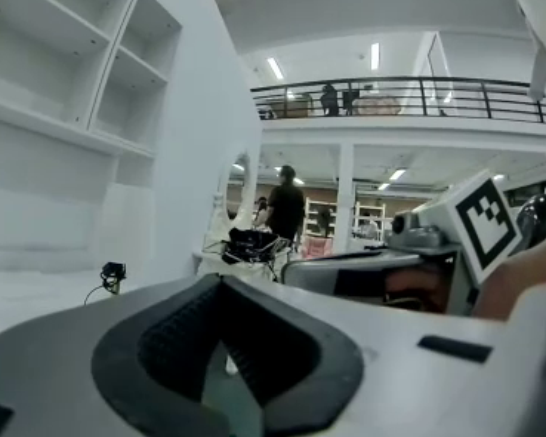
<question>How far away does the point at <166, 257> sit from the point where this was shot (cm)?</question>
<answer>Roughly 126.0 centimeters.</answer>
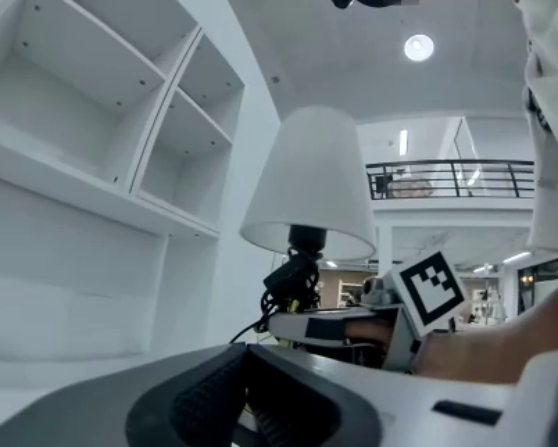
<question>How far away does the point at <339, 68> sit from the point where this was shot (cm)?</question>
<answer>Roughly 430.6 centimeters.</answer>
